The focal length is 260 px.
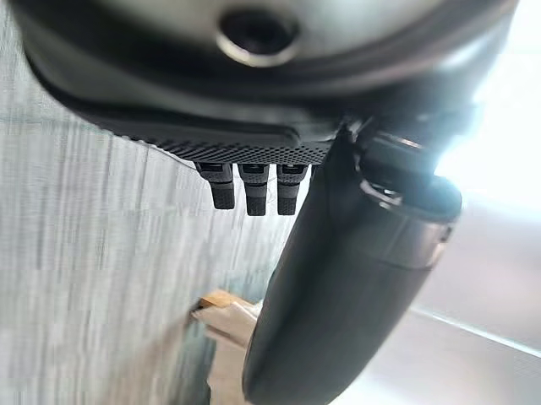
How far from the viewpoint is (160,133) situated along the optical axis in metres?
0.072

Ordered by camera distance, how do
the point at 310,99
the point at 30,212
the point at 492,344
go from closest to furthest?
the point at 310,99 < the point at 30,212 < the point at 492,344

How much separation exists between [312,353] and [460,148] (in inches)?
2.72

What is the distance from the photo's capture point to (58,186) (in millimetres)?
608

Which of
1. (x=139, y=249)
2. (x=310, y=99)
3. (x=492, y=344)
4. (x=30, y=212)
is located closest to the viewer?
(x=310, y=99)

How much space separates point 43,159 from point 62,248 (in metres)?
0.234

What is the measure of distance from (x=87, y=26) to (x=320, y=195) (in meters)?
0.060

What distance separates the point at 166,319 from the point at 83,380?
0.987ft

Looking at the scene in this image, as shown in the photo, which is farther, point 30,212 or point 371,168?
point 30,212

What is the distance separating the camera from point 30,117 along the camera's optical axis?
52.3 centimetres

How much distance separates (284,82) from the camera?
0.061m

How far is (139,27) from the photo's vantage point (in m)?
0.049

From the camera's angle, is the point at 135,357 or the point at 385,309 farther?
the point at 135,357

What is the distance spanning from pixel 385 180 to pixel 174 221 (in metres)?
0.943

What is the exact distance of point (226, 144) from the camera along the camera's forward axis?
0.081 meters

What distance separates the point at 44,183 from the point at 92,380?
2.328ft

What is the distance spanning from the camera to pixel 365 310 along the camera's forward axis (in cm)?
6.9

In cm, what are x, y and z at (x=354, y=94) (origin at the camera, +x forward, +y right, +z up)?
(6.0, 1.7, 2.8)

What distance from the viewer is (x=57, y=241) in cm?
64.6

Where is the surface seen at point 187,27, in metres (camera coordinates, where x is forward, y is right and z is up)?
(0.054, -0.021, 0.040)

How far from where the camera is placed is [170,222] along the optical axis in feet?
2.951

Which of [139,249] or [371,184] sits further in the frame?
[139,249]

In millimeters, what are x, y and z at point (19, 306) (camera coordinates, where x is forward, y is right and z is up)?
(613, -646, -230)
